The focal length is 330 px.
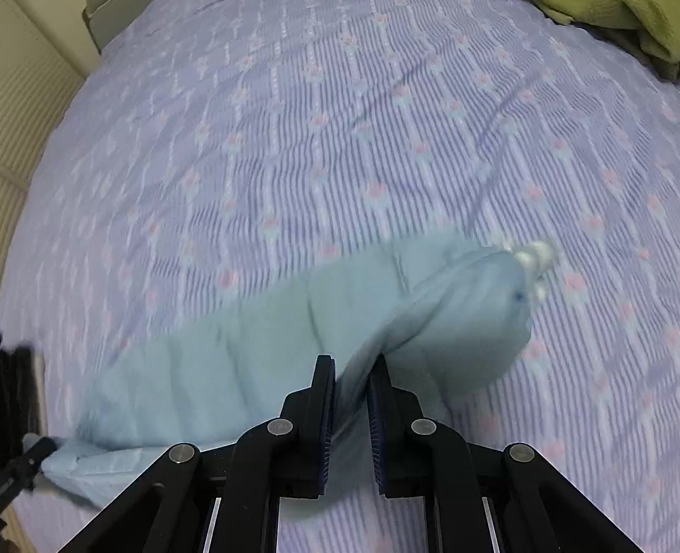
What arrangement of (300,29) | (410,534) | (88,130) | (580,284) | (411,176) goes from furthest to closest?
(88,130)
(300,29)
(411,176)
(580,284)
(410,534)

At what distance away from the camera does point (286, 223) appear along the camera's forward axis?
0.982 ft

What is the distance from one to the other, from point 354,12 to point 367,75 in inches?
8.05

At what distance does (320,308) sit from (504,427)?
164 millimetres

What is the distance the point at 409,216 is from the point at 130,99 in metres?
0.664

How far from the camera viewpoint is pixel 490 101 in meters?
0.291

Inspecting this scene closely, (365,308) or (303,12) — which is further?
(303,12)

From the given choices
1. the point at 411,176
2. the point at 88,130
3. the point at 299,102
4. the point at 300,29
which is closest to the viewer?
the point at 411,176

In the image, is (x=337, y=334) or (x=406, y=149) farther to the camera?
(x=406, y=149)

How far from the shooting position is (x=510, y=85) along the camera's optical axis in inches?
11.49

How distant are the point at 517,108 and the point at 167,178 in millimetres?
428

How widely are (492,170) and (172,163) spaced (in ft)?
1.257

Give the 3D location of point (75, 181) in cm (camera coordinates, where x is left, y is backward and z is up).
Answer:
(53.9, -47.4, 19.2)

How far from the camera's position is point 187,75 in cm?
45.8

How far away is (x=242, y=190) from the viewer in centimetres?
32.4

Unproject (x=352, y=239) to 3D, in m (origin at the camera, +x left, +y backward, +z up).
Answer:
(-0.010, -0.276, 0.032)

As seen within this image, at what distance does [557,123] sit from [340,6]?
425mm

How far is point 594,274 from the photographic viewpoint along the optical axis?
216mm

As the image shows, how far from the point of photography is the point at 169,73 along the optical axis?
494mm

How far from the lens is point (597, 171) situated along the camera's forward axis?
0.238m

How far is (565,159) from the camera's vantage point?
0.251 meters

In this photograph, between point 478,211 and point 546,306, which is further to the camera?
point 478,211

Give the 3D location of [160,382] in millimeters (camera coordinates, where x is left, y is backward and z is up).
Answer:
(143, -219, -84)
